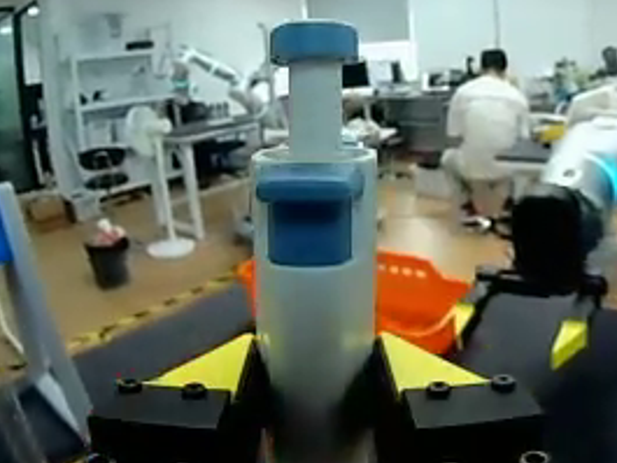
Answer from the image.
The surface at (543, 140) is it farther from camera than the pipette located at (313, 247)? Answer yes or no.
Yes
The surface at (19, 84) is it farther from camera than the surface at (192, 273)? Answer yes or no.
Yes
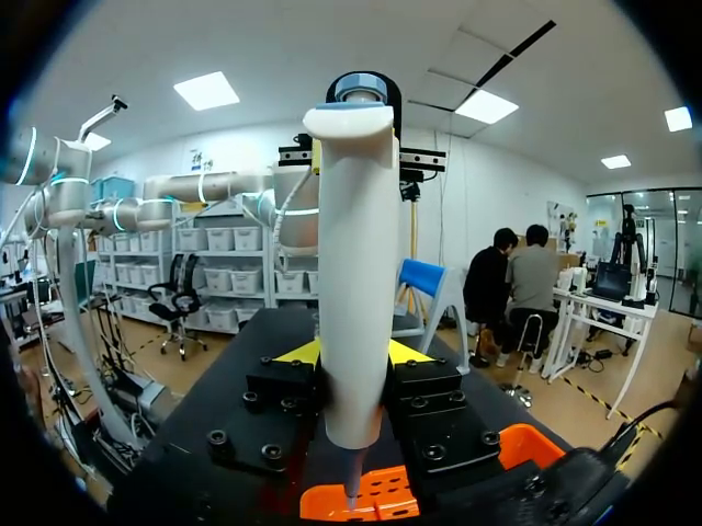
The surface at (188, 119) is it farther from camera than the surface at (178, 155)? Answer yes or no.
No
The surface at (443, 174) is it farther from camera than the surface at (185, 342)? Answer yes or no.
Yes
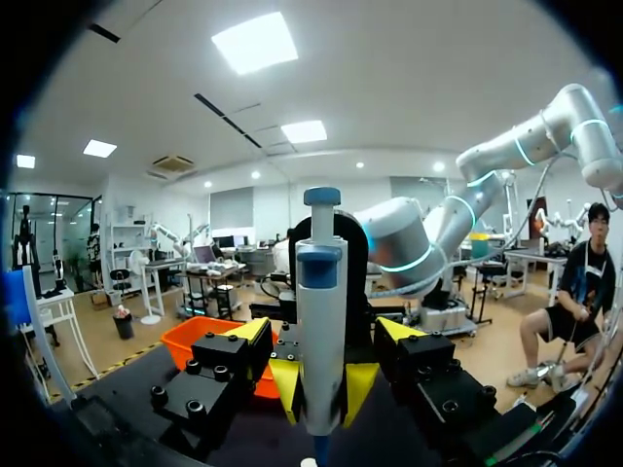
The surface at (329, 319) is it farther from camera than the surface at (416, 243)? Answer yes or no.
No
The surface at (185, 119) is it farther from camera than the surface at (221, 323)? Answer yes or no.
Yes
